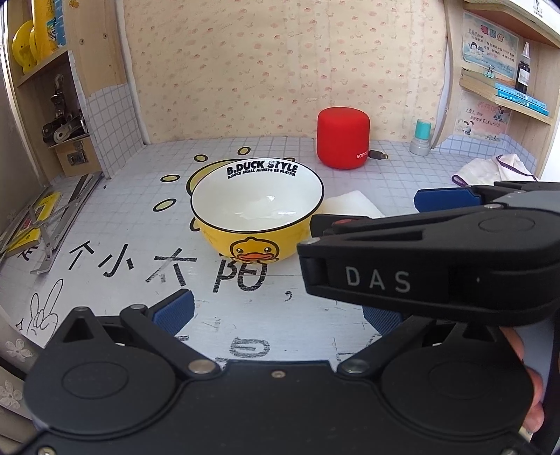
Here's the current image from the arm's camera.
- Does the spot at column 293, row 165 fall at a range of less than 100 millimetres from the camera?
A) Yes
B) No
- B
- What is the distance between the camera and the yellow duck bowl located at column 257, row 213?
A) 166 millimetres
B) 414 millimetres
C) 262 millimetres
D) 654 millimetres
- C
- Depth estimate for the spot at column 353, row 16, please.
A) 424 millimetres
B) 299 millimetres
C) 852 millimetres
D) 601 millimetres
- B
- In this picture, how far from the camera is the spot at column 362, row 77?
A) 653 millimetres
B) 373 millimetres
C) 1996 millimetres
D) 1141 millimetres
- B
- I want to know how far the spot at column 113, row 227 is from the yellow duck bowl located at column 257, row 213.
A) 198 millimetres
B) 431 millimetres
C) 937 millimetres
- A
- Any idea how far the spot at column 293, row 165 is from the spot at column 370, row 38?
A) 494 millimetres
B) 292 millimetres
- B
